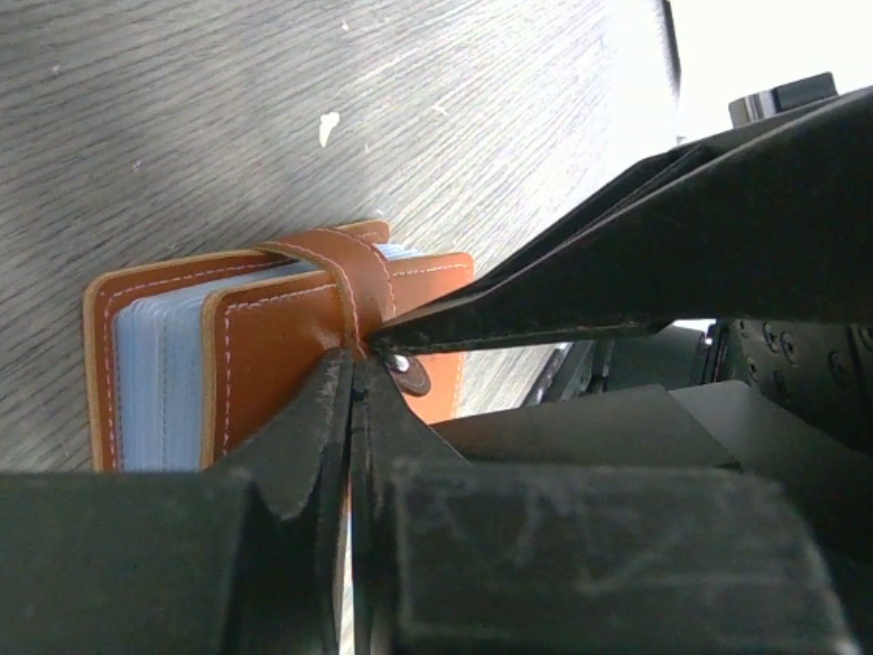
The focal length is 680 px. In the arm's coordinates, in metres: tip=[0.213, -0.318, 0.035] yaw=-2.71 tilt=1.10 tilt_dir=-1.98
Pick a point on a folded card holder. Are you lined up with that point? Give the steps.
Folded card holder: pixel (271, 346)
Spot straight below the gripper: (343, 366)
Gap right in the picture ≈ -0.025 m
Gap up in the picture ≈ 0.011 m
Picture right, in the arm's axes = (cos(yaw), sin(yaw)) = (cos(-2.71), sin(-2.71)) = (-0.908, -0.418)
Picture up, in the arm's axes = (-sin(yaw), cos(yaw)) = (0.418, -0.908)
Move = gap right · picture right + gap up · picture up = -0.025 · (-0.908, -0.418) + 0.011 · (0.418, -0.908) = (0.027, 0.000) m
Goal = tip + move = (0.213, -0.318) + (0.027, 0.000) = (0.240, -0.318) m
Distance to move = √(0.027² + 0.000²) = 0.027 m
Lined up (within 0.02 m)? 0.027 ≥ 0.02, so no
